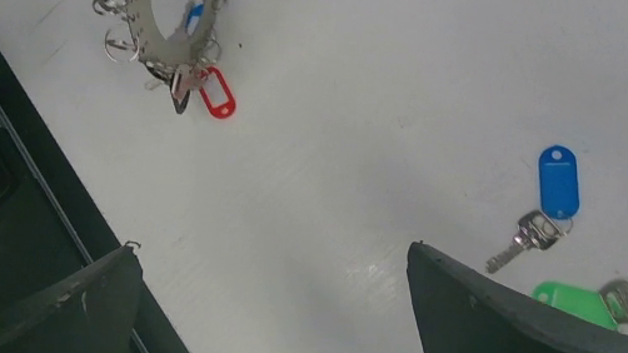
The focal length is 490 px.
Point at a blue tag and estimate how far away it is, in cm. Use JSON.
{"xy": [558, 162], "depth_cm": 31.4}
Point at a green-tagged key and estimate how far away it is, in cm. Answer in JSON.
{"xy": [583, 303], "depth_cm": 29.6}
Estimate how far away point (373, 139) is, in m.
0.35
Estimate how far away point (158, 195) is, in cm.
39.4
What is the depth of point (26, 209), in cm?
42.3
